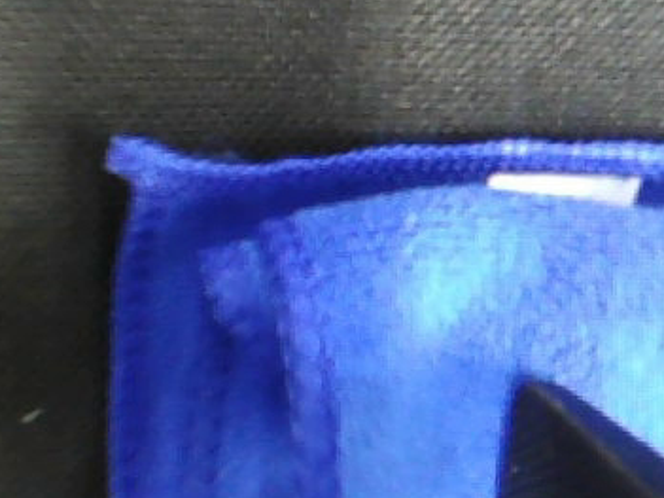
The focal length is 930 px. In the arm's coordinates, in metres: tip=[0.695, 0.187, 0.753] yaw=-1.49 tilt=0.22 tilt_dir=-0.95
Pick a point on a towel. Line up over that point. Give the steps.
Towel: at (335, 320)
Spot straight below the gripper: (202, 399)
Gap right in the picture ≈ 0.018 m
Gap up in the picture ≈ 0.014 m
Picture right, in the arm's axes = (cos(yaw), sin(yaw)) = (cos(-1.49), sin(-1.49)) = (0.081, -0.997)
Picture up, in the arm's axes = (-sin(yaw), cos(yaw)) = (0.997, 0.081)
Move = gap right × picture right + gap up × picture up = 0.018 × (0.081, -0.997) + 0.014 × (0.997, 0.081) = (0.015, -0.017) m
New position = tip + move = (0.695, 0.187) + (0.015, -0.017) = (0.710, 0.170) m
Length of the move = √(0.015² + (-0.017)²) = 0.023 m
Lined up to begin with (within 0.02 m)? 0.023 ≥ 0.02, so no
